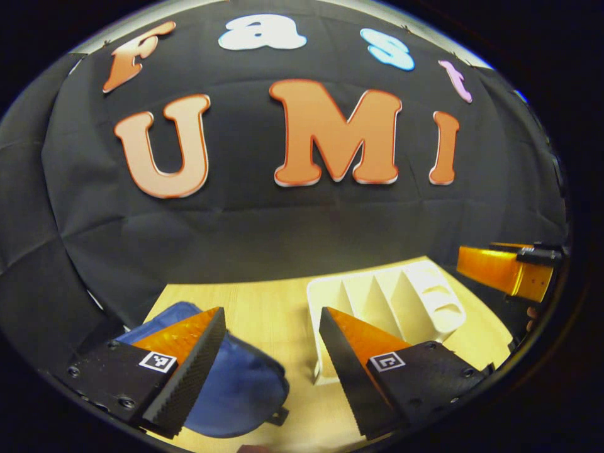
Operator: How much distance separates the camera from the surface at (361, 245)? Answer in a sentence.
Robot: The surface at (361, 245) sits 72.7cm from the camera.
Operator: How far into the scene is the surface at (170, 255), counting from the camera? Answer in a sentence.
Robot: The z-distance from the camera to the surface at (170, 255) is 59.3cm.
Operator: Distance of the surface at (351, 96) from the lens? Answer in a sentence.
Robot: From where the picture was taken, the surface at (351, 96) is about 41.5cm away.
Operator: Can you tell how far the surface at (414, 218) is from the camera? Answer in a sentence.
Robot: The z-distance from the camera to the surface at (414, 218) is 71.6cm.
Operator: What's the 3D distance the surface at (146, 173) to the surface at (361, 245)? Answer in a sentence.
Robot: The distance separating the surface at (146, 173) and the surface at (361, 245) is roughly 76.5cm.
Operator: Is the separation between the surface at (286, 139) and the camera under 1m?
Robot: Yes.
